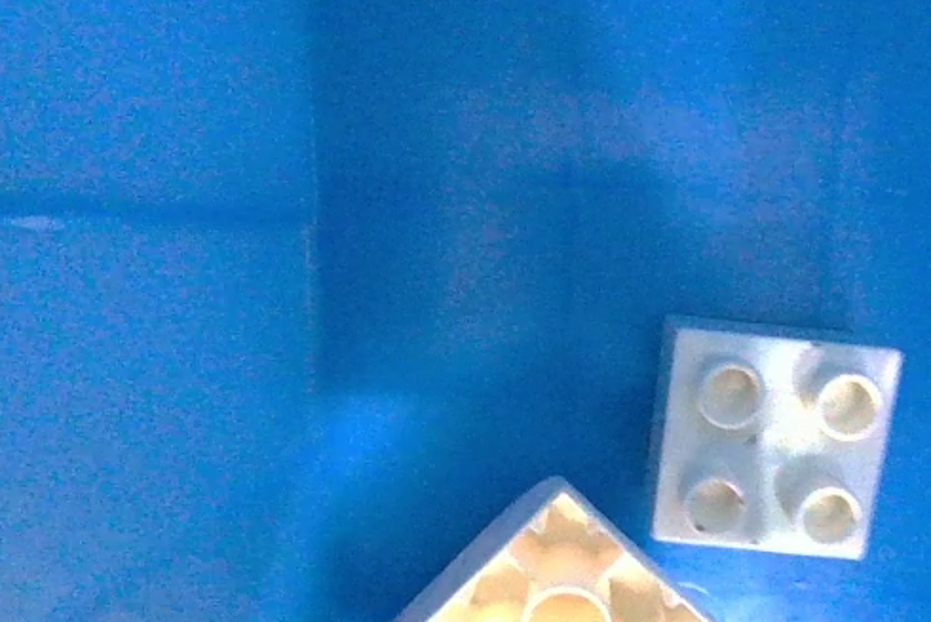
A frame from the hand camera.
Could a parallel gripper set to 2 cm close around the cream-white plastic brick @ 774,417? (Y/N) N
